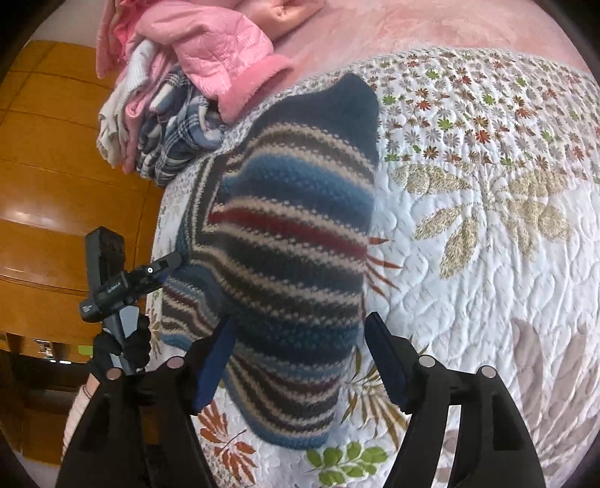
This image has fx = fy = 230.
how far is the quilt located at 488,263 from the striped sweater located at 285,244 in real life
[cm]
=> Around 13.5 cm
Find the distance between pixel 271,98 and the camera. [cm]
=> Around 30.6 cm
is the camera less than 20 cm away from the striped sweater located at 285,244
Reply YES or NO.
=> YES
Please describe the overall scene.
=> A wide-angle view shows a striped knitted garment laid on a patterned quilted cover, with a pile of clothes that includes pink and plaid items nearby. Dark gripper jaws appear at the bottom of the view, and another dark gripping device reaches in from the left. Brown wooden panelling is visible on the left side.
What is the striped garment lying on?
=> The striped garment is lying on a white quilted cover with a leaf and flower pattern.
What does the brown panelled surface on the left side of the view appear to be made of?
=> The brown panelled surface appears to be made of wood.
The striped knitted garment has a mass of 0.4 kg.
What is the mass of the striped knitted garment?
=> The mass of the striped knitted garment is 0.4 kg.
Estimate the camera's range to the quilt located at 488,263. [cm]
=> Around 11.5 cm
